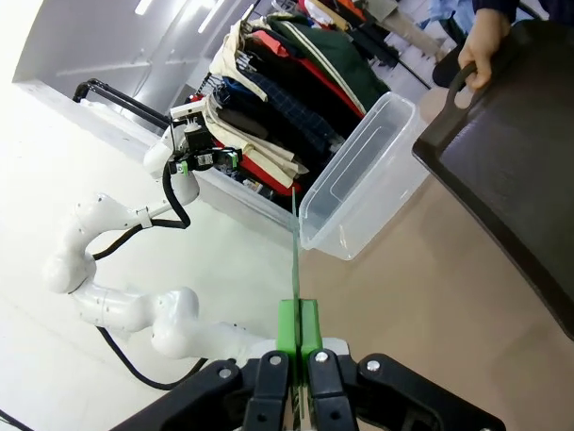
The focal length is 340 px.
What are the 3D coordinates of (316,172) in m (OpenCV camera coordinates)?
(0.172, -0.257, 1.996)

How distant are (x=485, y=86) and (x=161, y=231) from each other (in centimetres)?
184.1

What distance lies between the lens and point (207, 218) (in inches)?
74.39

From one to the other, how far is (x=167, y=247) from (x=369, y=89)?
1439 mm

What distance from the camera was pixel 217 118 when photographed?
5.799ft

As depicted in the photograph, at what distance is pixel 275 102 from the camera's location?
1.670 m

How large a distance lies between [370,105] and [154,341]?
141.3 centimetres

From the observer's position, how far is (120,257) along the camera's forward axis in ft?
6.524

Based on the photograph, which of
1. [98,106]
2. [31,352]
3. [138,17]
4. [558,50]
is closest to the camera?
[558,50]

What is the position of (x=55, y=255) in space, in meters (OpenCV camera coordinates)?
(-0.586, 0.095, 0.715)

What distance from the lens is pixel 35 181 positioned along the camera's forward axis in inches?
68.84

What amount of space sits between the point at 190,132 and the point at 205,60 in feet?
19.831

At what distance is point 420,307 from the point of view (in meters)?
0.422

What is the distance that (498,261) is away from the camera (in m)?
0.343

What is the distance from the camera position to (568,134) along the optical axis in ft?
0.873

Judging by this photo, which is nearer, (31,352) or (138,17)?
(31,352)

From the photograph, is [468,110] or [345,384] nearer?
[345,384]

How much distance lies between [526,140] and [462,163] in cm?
9.8

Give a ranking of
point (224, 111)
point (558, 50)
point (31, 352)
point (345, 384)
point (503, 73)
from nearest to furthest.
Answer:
point (345, 384)
point (558, 50)
point (503, 73)
point (224, 111)
point (31, 352)

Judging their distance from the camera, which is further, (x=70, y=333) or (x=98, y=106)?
(x=70, y=333)

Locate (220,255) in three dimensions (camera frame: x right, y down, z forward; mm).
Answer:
(-397, 233, 1979)

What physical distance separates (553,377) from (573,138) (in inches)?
9.47

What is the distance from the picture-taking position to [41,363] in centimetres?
212.8
